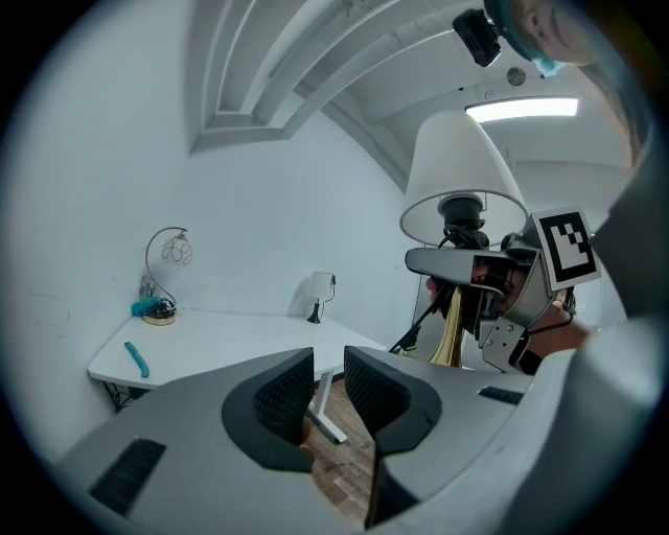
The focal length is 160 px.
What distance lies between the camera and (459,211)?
0.15 metres

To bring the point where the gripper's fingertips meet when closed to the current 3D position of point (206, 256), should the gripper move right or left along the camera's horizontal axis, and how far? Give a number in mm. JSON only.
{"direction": "left", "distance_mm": 718}

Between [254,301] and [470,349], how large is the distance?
336.5 cm

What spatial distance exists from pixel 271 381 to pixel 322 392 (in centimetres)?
118.5

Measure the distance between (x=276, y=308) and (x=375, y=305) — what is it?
1217mm

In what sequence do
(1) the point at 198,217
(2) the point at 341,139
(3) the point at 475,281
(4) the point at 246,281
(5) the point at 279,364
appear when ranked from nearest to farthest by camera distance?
(5) the point at 279,364
(3) the point at 475,281
(1) the point at 198,217
(4) the point at 246,281
(2) the point at 341,139

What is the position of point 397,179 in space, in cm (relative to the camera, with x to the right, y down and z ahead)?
(90.4, -126.1, 196.4)

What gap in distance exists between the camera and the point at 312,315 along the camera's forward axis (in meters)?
1.13

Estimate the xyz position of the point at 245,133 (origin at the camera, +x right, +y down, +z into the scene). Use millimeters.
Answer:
(-561, -861, 740)

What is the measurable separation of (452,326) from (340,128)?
1.78m

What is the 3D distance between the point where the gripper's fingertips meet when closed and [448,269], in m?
0.12

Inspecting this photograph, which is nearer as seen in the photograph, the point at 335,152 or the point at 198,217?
the point at 198,217

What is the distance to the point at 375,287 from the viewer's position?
1800 mm

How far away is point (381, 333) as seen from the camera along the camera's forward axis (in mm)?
2016

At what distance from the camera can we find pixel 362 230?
1537 mm

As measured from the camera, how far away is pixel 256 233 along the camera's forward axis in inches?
35.81

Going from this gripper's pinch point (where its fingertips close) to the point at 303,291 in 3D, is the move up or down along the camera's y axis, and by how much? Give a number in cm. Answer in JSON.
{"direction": "down", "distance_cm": 11.9}

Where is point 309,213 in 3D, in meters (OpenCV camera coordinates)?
(-0.177, -0.410, 1.135)

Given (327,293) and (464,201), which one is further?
(327,293)

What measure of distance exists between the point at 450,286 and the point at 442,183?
110mm

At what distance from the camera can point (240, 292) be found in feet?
2.91

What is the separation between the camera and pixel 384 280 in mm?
1905

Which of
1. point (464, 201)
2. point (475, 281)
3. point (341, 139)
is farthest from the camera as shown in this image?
point (341, 139)

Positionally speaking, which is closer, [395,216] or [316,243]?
[316,243]

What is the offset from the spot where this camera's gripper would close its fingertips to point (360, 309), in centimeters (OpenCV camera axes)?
(27.7, 39.3, 153.8)

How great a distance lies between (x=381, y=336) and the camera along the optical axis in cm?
202.3

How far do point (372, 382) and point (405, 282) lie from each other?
2.51 m
